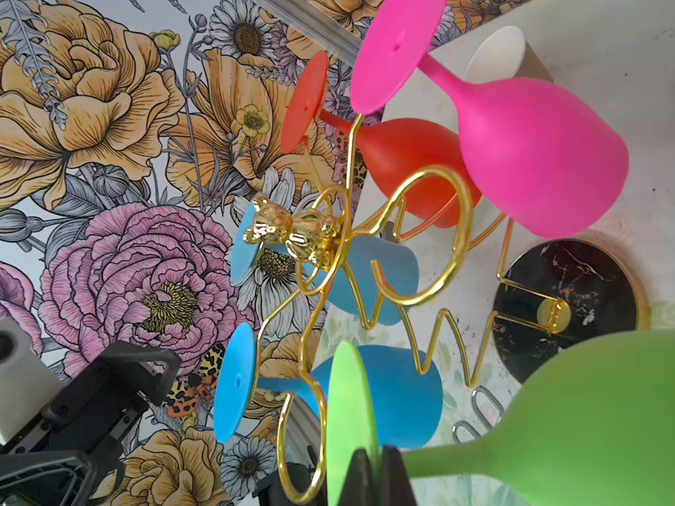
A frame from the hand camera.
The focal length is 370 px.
larger camera distance the spot at x=590, y=41 or the spot at x=285, y=52:
spot at x=285, y=52
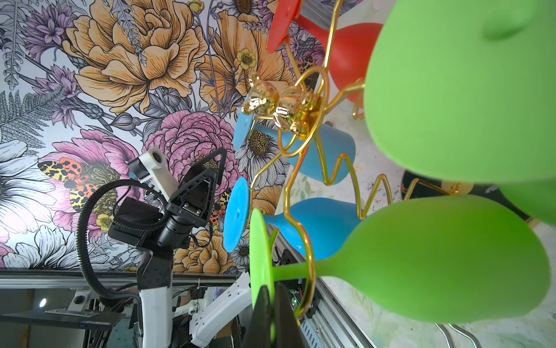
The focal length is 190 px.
larger camera distance the spot at x=160, y=157 or the spot at x=144, y=88:
spot at x=144, y=88
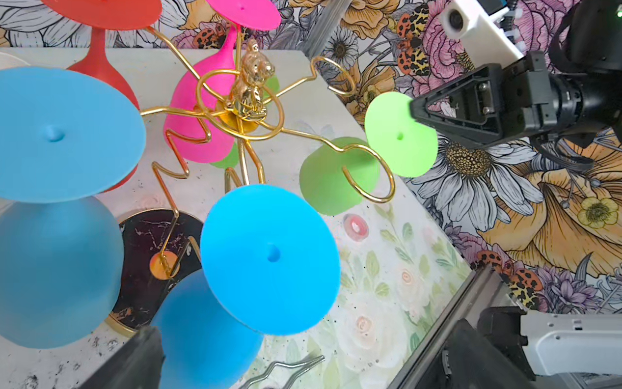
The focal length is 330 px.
larger camera distance the spot at x=507, y=322 or the spot at x=83, y=93:
spot at x=507, y=322
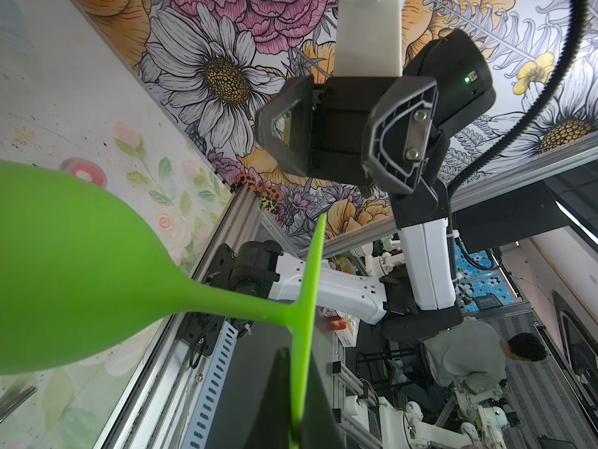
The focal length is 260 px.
larger camera distance the spot at x=323, y=353 or the spot at x=309, y=383:
spot at x=323, y=353
